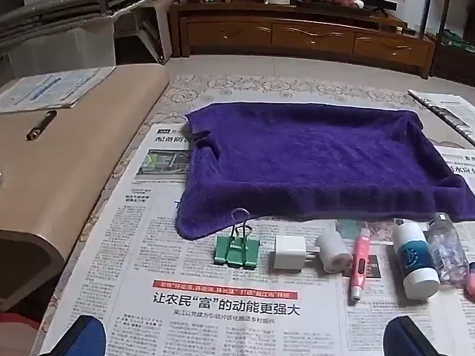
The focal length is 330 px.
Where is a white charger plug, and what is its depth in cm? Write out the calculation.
Pixel: (289, 260)
Edges: (289, 271), (291, 235)
Apparent span = √((291 − 289)² + (271 − 235)²) = 36 px
Actual span ≈ 3.4 cm
Distance = focal length × actual span ÷ apparent span = 330 × 3.4 ÷ 36 = 31.2 cm
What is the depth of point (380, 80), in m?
1.863
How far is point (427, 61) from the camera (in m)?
1.928
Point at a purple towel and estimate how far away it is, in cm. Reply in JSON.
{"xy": [315, 157], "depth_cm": 44.7}
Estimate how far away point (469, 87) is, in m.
2.044
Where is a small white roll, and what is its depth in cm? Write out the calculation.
Pixel: (333, 252)
Edges: (326, 232), (341, 272)
Apparent span = √((341 − 326)² + (272 − 232)²) = 43 px
Actual span ≈ 4.2 cm
Distance = focal length × actual span ÷ apparent span = 330 × 4.2 ÷ 43 = 32.2 cm
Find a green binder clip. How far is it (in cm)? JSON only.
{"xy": [235, 252], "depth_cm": 32.6}
